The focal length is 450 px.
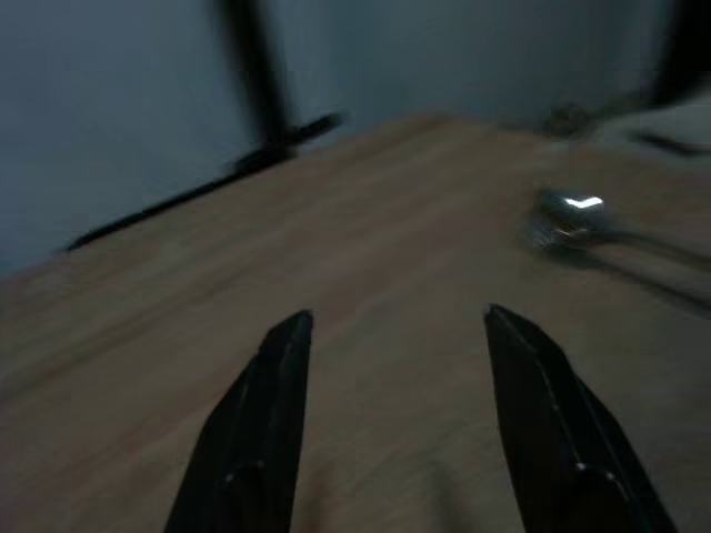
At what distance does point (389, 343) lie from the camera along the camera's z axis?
265mm

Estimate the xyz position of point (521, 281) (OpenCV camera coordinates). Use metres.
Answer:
(0.105, 0.013, 0.292)

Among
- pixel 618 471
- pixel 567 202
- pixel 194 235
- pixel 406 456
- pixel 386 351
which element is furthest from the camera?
pixel 194 235

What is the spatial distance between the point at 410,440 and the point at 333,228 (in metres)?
0.207

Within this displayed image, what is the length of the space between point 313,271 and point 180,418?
0.135 m

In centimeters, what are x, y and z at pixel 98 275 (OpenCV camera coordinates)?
(-21.3, 1.2, 37.2)

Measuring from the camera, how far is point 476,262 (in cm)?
31.6

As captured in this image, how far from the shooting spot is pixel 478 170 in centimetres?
43.1

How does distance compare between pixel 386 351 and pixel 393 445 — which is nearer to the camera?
pixel 393 445

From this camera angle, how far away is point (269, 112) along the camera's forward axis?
82.5 cm

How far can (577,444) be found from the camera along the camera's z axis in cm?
6.7

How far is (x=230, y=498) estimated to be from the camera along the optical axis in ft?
0.200

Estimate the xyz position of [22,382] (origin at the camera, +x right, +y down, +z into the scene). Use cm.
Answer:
(-20.9, 7.6, 28.3)

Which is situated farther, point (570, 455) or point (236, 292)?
point (236, 292)

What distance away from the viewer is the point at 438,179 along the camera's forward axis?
16.81 inches

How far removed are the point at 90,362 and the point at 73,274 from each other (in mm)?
123

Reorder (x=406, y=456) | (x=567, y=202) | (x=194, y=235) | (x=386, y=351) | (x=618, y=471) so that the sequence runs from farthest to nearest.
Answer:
(x=194, y=235)
(x=567, y=202)
(x=386, y=351)
(x=406, y=456)
(x=618, y=471)

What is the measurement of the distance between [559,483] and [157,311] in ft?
1.013

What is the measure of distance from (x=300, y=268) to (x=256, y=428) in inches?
10.78

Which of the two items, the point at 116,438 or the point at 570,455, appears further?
the point at 116,438

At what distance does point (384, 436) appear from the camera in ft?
0.710

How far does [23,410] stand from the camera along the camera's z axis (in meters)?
0.264

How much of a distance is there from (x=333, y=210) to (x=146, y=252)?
166 mm
